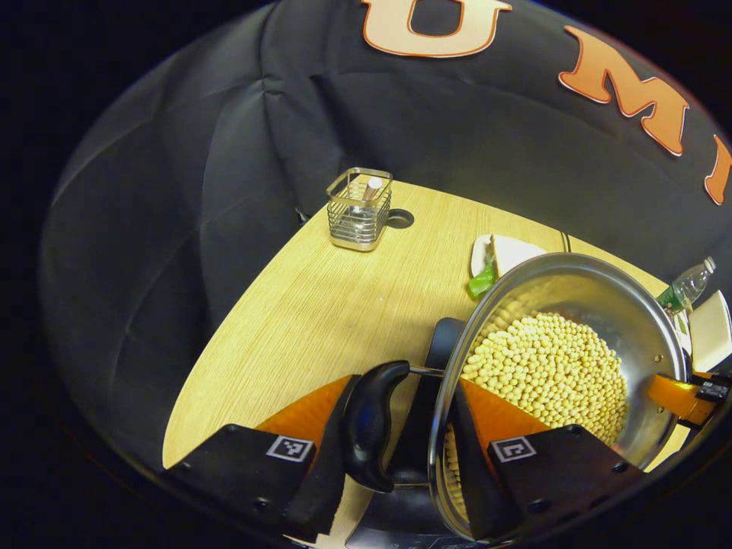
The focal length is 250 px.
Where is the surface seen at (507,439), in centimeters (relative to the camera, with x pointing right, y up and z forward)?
(4.7, -6.7, 5.6)

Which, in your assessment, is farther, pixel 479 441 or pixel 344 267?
pixel 344 267

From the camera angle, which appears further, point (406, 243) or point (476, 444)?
point (406, 243)

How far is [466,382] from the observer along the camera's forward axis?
0.120m

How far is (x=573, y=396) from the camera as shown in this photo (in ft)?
0.401

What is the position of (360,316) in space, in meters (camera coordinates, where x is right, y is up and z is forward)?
(-0.008, -0.060, 0.301)

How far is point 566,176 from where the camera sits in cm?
33.8

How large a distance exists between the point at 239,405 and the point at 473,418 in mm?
252

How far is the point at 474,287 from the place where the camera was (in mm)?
308

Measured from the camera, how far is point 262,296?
12.45 inches

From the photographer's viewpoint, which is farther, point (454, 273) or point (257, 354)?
point (454, 273)

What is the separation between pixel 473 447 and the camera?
6.2cm

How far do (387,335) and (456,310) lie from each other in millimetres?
104

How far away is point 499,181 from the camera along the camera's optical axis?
17.14 inches

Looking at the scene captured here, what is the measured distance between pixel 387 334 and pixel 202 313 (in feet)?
1.981

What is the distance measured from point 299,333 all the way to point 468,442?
0.246 m

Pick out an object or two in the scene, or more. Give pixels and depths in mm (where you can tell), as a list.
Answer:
- soybeans (546, 374): 143 mm
- pot (562, 305): 176 mm
- dark induction cooktop (420, 427)
- wooden table (294, 320): 293 mm

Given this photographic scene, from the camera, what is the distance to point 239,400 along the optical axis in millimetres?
216
